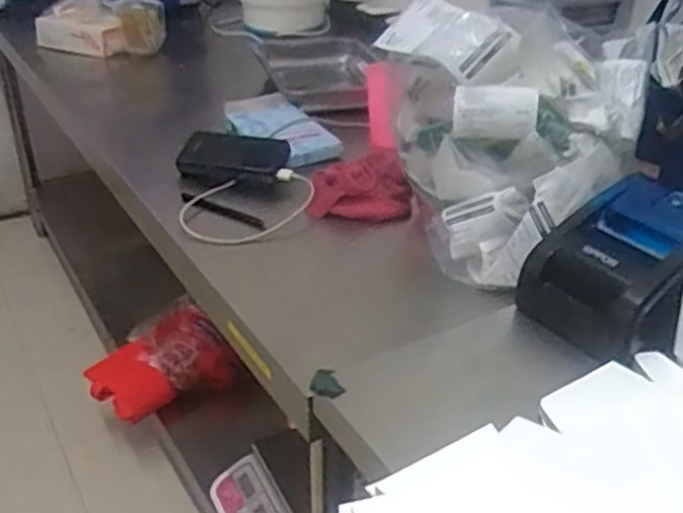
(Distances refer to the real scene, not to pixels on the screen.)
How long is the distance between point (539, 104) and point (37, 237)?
195.0 cm

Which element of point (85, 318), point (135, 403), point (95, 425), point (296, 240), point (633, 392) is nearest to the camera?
point (633, 392)

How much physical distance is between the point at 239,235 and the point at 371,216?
0.536ft

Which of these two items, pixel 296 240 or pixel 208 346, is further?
pixel 208 346

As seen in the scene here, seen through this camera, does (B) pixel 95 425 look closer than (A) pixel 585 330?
No

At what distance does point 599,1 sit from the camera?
3.654 feet

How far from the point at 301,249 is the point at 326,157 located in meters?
0.197

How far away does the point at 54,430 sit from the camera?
163.2 cm

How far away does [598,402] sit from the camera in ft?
1.905

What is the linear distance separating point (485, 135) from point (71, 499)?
122.2cm

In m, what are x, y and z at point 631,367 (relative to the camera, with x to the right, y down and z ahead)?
(0.244, 0.093, 0.612)

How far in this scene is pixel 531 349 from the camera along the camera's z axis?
669mm

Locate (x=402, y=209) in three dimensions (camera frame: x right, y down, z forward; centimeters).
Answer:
(7.5, -5.8, 90.4)

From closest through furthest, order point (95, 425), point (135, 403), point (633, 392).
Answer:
point (633, 392), point (135, 403), point (95, 425)

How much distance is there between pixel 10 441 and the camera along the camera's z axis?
1.623 m

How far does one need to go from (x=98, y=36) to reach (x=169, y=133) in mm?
227

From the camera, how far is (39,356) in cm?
188.3

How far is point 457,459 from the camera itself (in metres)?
0.534

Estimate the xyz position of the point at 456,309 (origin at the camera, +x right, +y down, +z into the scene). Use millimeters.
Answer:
(120, 55, 764)

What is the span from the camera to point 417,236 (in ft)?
2.999

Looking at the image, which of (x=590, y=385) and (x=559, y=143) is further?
(x=559, y=143)

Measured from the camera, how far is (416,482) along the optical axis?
0.518 meters

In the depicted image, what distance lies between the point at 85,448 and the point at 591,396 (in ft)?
4.307
